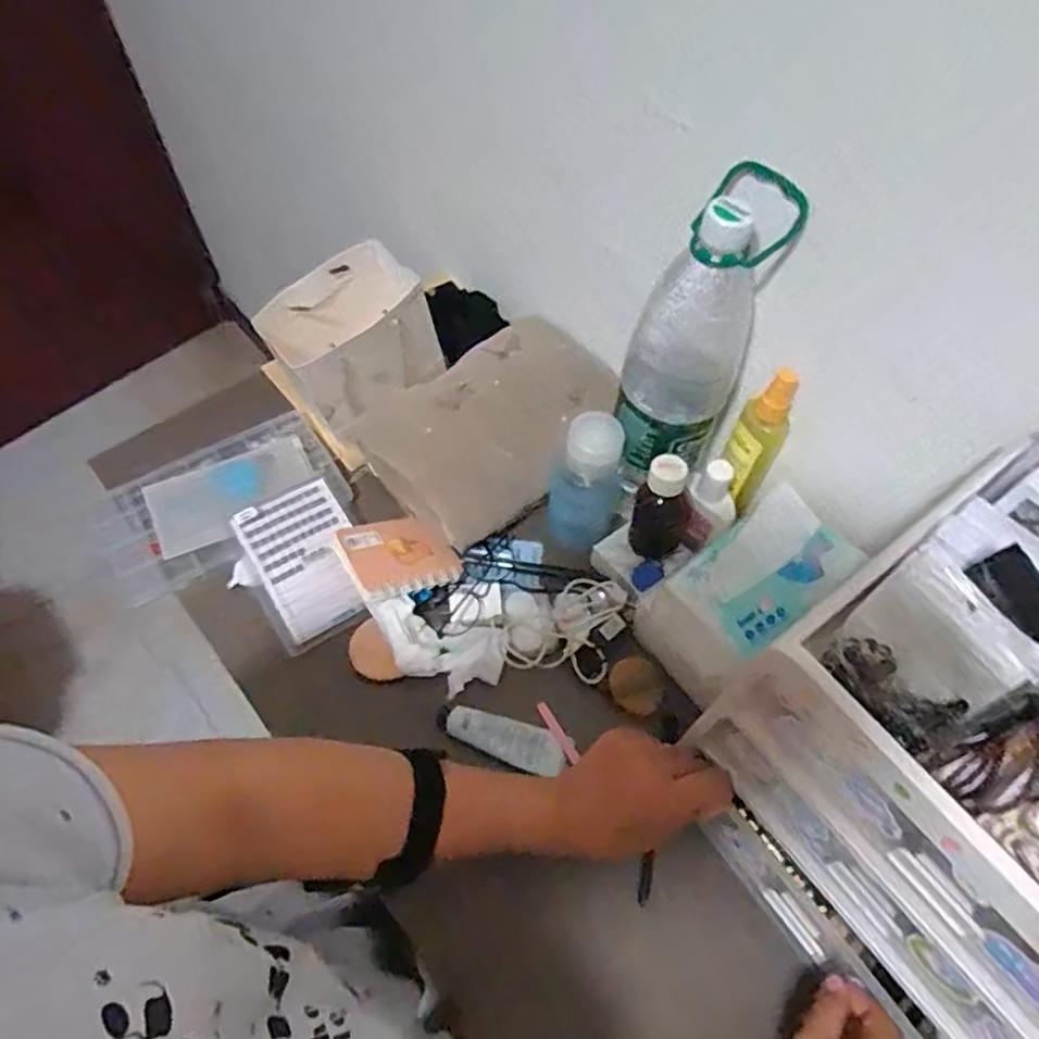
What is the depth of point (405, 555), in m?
0.624
